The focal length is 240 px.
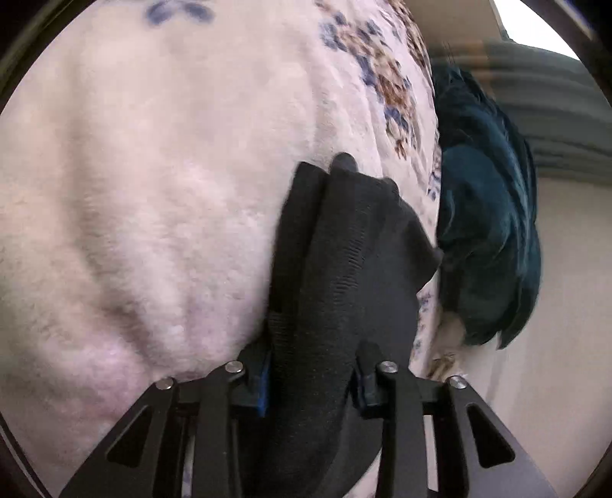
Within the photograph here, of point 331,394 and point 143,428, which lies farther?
point 331,394

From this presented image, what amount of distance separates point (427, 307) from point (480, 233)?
0.200 m

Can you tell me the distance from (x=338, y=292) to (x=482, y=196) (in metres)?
0.467

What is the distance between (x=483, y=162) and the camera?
0.393 metres

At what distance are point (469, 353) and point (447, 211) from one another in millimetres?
733

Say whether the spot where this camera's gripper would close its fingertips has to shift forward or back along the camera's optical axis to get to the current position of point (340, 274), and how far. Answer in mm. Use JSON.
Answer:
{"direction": "back", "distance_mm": 34}

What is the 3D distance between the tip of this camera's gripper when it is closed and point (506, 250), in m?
0.540

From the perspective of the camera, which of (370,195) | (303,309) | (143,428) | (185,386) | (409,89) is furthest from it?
(409,89)

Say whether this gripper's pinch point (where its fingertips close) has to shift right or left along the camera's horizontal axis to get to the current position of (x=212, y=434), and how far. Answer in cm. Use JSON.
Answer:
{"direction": "left", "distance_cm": 2.6}

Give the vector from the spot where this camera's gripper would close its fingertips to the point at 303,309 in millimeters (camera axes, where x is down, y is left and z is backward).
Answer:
(-15, 2, 40)

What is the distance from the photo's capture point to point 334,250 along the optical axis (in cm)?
9.8

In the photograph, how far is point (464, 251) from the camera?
0.436m

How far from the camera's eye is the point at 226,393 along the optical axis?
0.061m

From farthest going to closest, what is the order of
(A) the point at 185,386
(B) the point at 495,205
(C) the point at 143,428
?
1. (B) the point at 495,205
2. (A) the point at 185,386
3. (C) the point at 143,428

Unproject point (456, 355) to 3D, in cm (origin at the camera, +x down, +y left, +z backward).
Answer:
(29.2, -45.2, -57.3)

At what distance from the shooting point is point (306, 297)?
92 millimetres

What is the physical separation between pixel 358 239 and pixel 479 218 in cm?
43.7

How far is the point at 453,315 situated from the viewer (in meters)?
0.700

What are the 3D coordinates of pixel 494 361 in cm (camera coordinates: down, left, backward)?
(45.1, -82.3, -72.3)

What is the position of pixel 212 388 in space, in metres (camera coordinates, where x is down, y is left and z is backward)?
(0.041, 0.031, -0.062)

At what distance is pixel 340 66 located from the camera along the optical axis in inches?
5.10

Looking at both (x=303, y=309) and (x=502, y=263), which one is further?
(x=502, y=263)

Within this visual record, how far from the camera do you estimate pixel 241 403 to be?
0.062 m

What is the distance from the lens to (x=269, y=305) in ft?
0.347

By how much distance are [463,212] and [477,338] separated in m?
0.613

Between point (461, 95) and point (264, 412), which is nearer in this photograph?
point (264, 412)

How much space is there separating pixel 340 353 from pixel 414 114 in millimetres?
335
